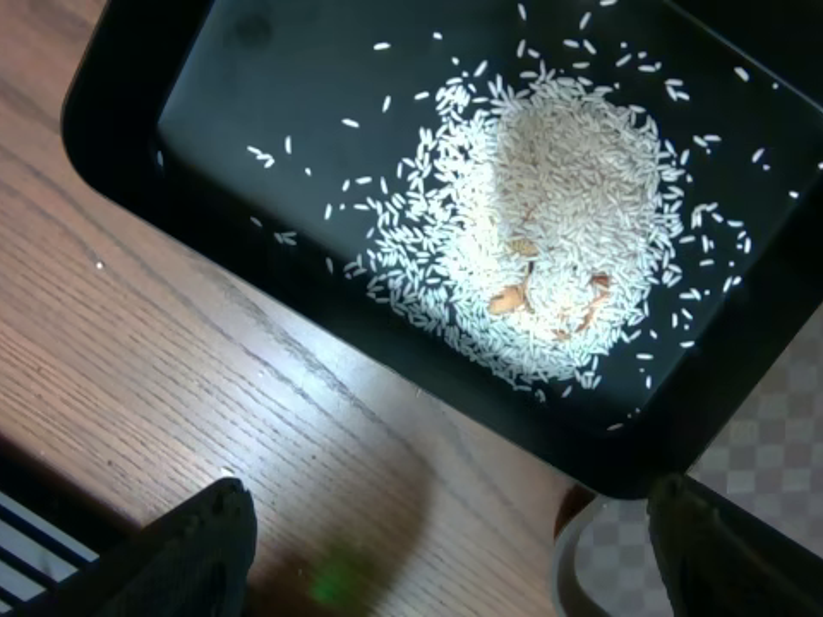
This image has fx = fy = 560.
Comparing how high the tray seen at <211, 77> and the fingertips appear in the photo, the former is higher.
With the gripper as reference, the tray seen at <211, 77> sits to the left.
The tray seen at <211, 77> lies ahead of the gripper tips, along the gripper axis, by 7.1 in.
